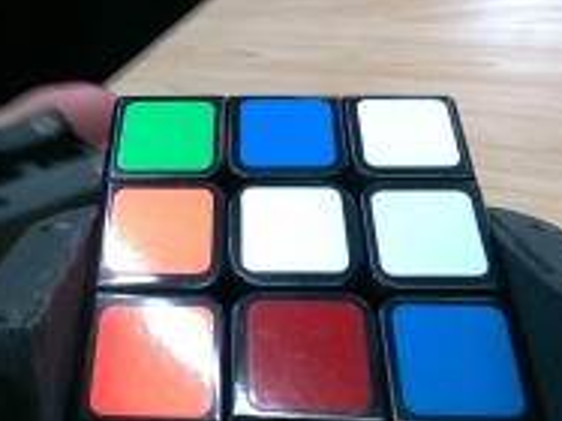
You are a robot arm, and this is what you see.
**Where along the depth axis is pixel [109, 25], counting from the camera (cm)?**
Pixel [109, 25] appears at a camera distance of 118.2cm.

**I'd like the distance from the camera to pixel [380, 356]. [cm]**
Looking through the camera, pixel [380, 356] is about 8.2cm away.

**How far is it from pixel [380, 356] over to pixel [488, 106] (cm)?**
The Euclidean distance from pixel [380, 356] to pixel [488, 106] measures 31.0cm.

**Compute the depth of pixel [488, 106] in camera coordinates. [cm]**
The camera sees pixel [488, 106] at a depth of 36.6cm.

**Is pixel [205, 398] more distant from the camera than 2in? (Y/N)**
Y.

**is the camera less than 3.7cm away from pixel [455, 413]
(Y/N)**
N.

